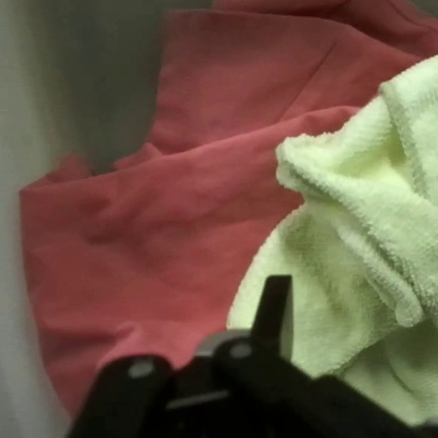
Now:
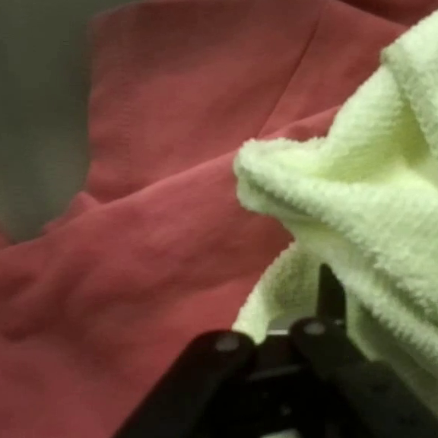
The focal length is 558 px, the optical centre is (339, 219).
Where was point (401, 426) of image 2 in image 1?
on the gripper
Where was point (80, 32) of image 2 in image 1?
[154, 18]
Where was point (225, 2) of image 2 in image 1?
[269, 18]
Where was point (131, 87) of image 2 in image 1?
[193, 71]
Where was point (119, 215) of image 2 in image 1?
[176, 165]
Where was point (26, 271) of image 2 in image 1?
[105, 197]
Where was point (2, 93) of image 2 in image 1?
[90, 57]
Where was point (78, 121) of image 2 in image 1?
[146, 86]
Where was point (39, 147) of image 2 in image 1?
[114, 101]
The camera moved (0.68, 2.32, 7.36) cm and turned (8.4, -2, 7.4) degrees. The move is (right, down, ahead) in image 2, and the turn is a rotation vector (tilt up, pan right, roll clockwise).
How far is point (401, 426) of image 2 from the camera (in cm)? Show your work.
Match in image 1: it moves with the camera, so can't triangulate
Depth: about 8.6 cm
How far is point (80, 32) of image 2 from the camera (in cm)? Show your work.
Match in image 1: (154, 18)
Lens distortion: small
Without the rotation = (154, 18) rotated by (-8.4, 2, -7.4) degrees = (164, 131)
Shift in y = 131 - 32 = 99 px
Pixels from centre = 131 - 219 = -88 px
Depth = (focal length * move down - pixels from centre * move ahead) / shift = (558 * 2.32 - (-88) * 7.36) / 99 = (1294.56 - (-647.68)) / 99 = 1942.24 / 99 = 19.6 cm
